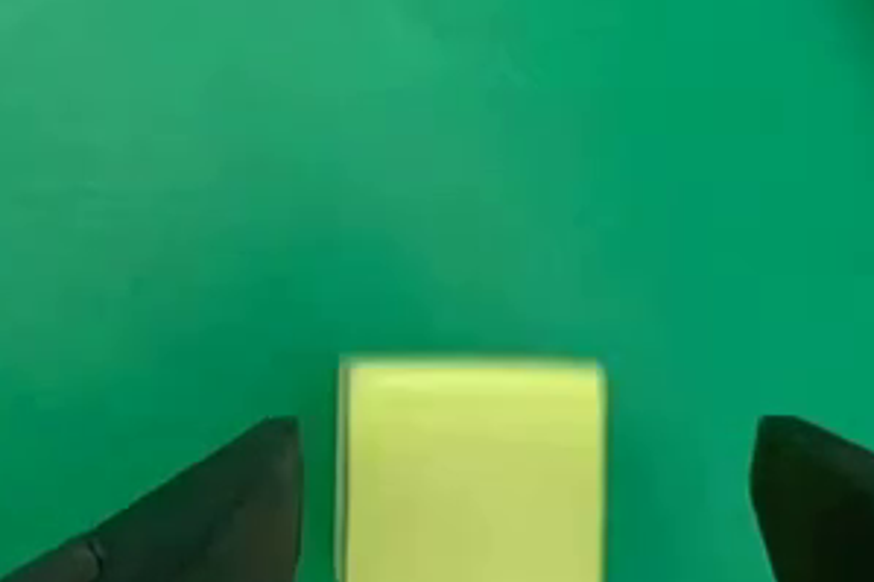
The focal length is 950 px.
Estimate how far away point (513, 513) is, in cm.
10.8
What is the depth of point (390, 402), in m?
0.107
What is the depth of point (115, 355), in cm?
13.1
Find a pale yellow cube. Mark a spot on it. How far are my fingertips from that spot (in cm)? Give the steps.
Where the fingertips would meet: at (533, 456), depth: about 10.9 cm
Pale yellow cube: at (472, 489), depth: about 10.8 cm
Forward = object depth - fingertip depth = 10.8 - 10.9 = -0.1 cm
Right of the fingertips: about -0.7 cm
Down from the fingertips: about 0.4 cm
Straight-line distance = sqrt(forward^2 + right^2 + down^2) = sqrt((-0.1)^2 + (-0.7)^2 + 0.4^2) = 0.8 cm
